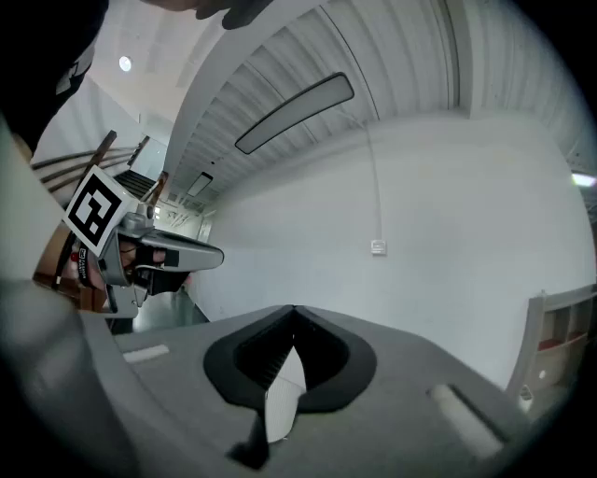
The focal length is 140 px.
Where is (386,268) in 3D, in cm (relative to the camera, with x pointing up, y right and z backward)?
(-19.1, 53.6, -74.8)

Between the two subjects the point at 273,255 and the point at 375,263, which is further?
the point at 273,255

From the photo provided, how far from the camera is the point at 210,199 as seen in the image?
10.310 feet

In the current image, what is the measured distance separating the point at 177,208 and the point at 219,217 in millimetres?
2420

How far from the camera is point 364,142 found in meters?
1.06

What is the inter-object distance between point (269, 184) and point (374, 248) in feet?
4.93

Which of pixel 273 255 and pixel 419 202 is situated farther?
pixel 273 255

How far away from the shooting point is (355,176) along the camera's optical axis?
3.404 ft

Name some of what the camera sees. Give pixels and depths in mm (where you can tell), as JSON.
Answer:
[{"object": "white wall", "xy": [448, 206]}, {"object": "long ceiling light", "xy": [294, 112], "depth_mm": 846}, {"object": "small wall plate", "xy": [377, 247], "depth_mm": 776}]

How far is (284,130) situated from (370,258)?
3.933 feet

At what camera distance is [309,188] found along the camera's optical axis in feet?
4.31

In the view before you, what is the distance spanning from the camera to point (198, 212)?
372.8cm

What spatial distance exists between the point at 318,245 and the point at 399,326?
764 mm

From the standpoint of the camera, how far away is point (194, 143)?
1.58m

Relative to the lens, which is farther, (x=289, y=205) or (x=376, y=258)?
(x=289, y=205)

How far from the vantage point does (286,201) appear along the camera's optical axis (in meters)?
1.46

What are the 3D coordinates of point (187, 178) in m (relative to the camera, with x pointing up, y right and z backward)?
(1.258, -2.395, -2.493)

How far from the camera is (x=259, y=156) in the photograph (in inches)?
72.09
